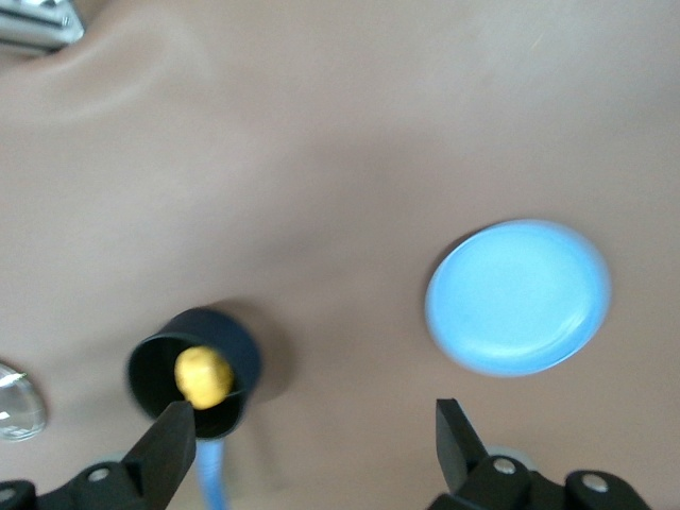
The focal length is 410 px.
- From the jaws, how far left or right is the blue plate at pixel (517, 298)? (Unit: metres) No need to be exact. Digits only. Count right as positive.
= 0.23
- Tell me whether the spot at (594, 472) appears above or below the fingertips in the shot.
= below
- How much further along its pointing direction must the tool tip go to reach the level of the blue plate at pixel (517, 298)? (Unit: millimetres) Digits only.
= 334
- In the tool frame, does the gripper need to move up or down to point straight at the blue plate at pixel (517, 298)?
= down
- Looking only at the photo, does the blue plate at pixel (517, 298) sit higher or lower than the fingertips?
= higher
